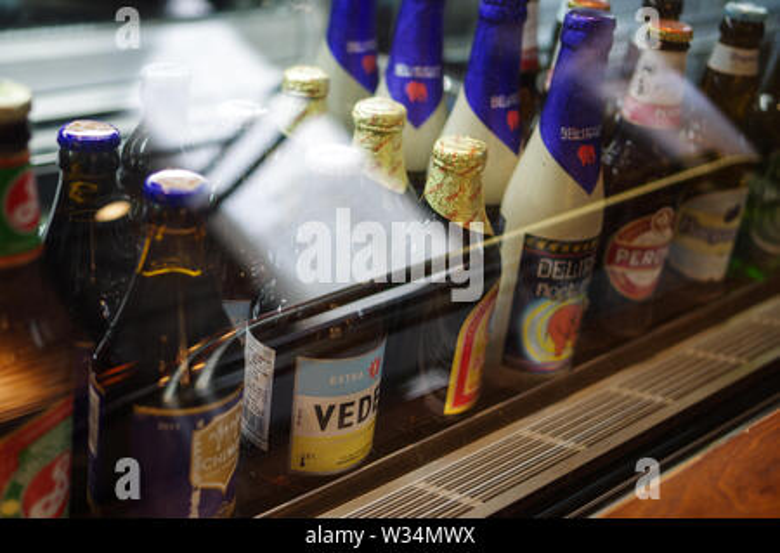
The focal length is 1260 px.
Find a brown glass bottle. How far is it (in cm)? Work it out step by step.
Location: (633, 170)
Edges: (619, 333), (668, 21)
Size in pixels = √((668 − 619)² + (333 − 21)²) = 316 px
Physical size ≈ 21.6 cm
Depth = focal length × physical size ÷ size in pixels = 1260 × 21.6 ÷ 316 = 86.1 cm
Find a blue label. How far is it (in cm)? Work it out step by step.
Location: (576, 113)
Edges: (576, 181), (578, 33)
Size in pixels = √((578 − 576)² + (181 − 33)²) = 148 px
Physical size ≈ 9.1 cm
Depth = focal length × physical size ÷ size in pixels = 1260 × 9.1 ÷ 148 = 77.5 cm
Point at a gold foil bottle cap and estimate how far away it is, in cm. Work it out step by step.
Location: (458, 181)
Edges: (453, 136), (467, 227)
Size in pixels = √((467 − 453)² + (227 − 136)²) = 92 px
Physical size ≈ 5.2 cm
Depth = focal length × physical size ÷ size in pixels = 1260 × 5.2 ÷ 92 = 71.2 cm
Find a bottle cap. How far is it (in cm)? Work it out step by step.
Location: (89, 136)
Edges: (58, 136), (120, 137)
Size in pixels = √((120 − 58)² + (137 − 136)²) = 62 px
Physical size ≈ 3.1 cm
Depth = focal length × physical size ÷ size in pixels = 1260 × 3.1 ÷ 62 = 63.0 cm
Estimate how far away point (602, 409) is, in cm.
79.3
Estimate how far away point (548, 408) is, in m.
0.788
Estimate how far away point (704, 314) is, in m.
0.923
